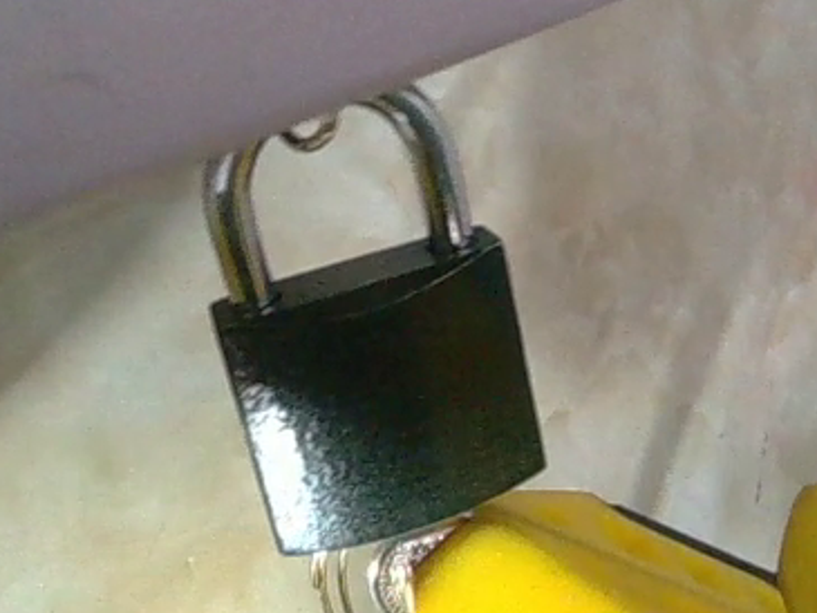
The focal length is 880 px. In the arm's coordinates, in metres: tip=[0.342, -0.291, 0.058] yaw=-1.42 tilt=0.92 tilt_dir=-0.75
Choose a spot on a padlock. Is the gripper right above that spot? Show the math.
Padlock: pixel (374, 365)
Going straight down, the gripper lands at: (309, 513)
Offset right in the image ≈ 0.004 m
Offset up in the image ≈ 0.017 m
Image right, in the arm's axes = (cos(yaw), sin(yaw)) = (cos(-1.42), sin(-1.42)) = (0.150, -0.989)
Image up, in the arm's axes = (-sin(yaw), cos(yaw)) = (0.989, 0.150)
Move = offset right * image right + offset up * image up = 0.004 * (0.150, -0.989) + 0.017 * (0.989, 0.150) = (0.017, -0.001) m
Target = tip + move = (0.342, -0.291) + (0.017, -0.001) = (0.359, -0.292) m
Length of the move = sqrt(0.017^2 + (-0.001)^2) = 0.017 m
Lined up (within 0.02 m)? 0.017 < 0.02, so yes
